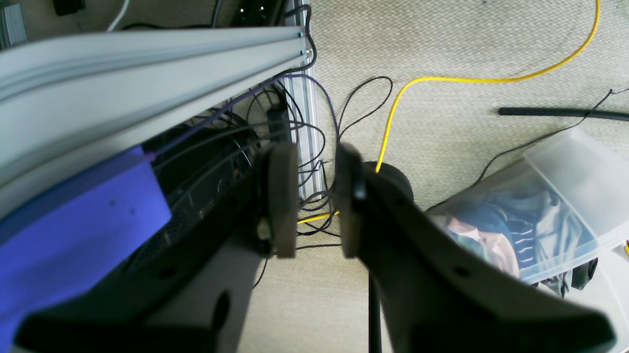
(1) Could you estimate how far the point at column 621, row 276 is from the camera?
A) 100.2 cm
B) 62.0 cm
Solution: B
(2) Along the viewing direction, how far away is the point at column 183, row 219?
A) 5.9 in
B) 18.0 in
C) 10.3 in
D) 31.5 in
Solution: B
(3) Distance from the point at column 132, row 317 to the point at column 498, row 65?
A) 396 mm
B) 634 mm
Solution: B
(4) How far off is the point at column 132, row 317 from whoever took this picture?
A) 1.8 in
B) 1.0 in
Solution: A
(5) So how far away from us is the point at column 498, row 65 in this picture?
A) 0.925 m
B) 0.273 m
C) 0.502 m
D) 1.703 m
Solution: C
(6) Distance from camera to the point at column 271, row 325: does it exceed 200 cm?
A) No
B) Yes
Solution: A
